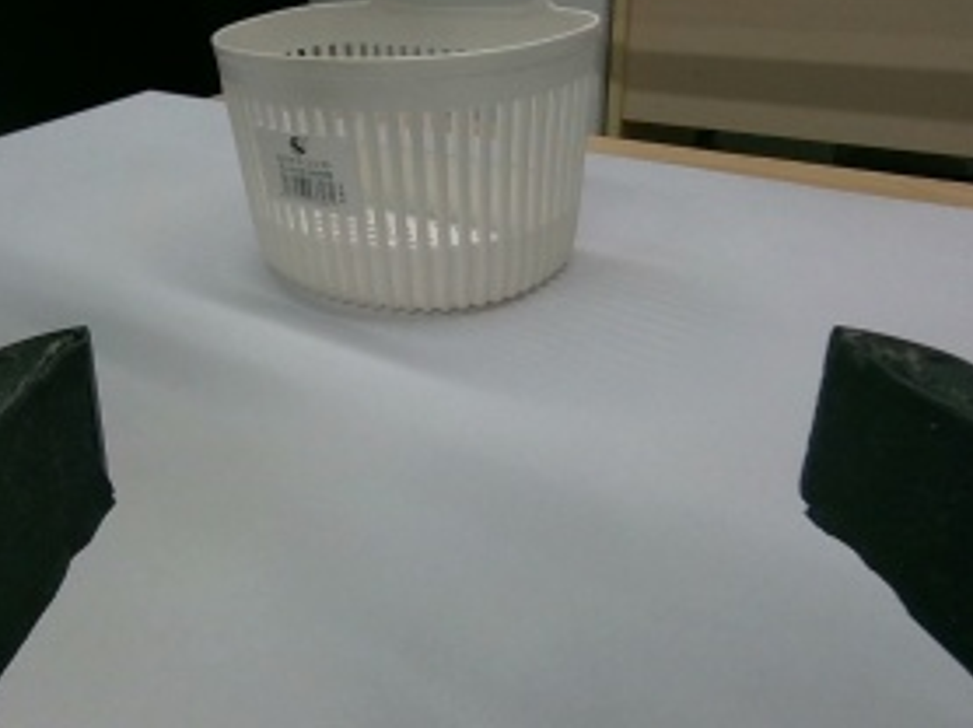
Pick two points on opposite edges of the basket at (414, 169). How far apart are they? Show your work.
Real size: about 14.9 cm
Opposite edges: (222, 99), (596, 99)
Apparent size = 596 - 222 = 374 px
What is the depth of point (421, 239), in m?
0.29
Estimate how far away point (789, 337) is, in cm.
27.4
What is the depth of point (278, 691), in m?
0.17
